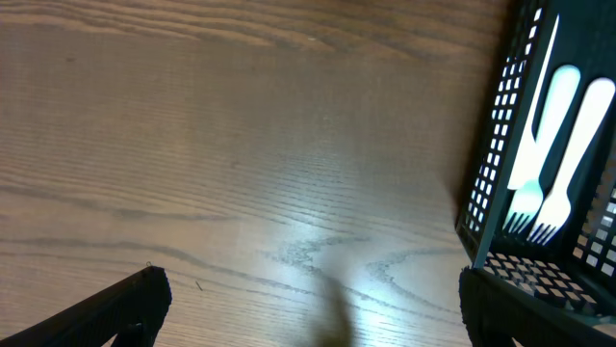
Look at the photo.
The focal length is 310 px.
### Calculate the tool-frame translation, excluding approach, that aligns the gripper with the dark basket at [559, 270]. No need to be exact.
right: 23 cm / down: 13 cm

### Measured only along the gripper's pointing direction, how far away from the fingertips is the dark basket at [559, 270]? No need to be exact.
15 cm

